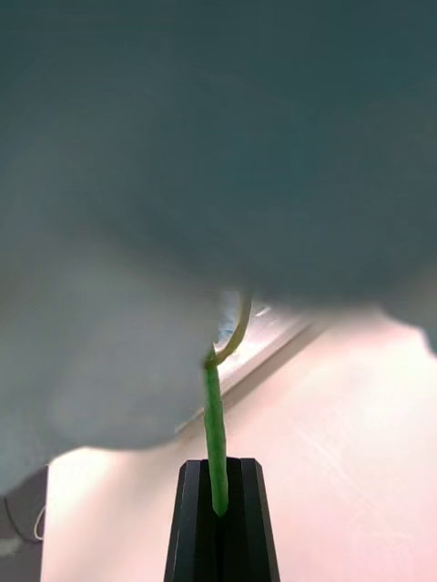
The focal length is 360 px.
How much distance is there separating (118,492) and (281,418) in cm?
28.0

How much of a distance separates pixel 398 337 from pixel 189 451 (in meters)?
0.340

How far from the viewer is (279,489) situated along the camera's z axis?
1.383 ft

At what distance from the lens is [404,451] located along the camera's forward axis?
14.99 inches

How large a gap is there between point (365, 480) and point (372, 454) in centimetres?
3.0

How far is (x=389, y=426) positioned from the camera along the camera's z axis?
408 millimetres

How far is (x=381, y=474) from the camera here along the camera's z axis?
1.235ft

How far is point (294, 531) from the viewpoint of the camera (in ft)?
1.248

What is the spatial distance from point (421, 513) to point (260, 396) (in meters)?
0.244

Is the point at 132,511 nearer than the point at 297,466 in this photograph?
No

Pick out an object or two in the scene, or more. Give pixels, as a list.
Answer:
- thin green flower stem [215,427]

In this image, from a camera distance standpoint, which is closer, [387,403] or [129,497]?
[387,403]

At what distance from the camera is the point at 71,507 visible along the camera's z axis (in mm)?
574

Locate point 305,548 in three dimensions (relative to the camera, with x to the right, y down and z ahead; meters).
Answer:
(0.094, 0.264, 0.364)

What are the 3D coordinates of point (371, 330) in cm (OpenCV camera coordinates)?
(22.9, 5.6, 51.7)

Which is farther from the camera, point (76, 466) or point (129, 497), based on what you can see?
point (76, 466)

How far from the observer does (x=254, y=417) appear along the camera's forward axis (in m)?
0.515

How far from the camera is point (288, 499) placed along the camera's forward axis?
408 mm
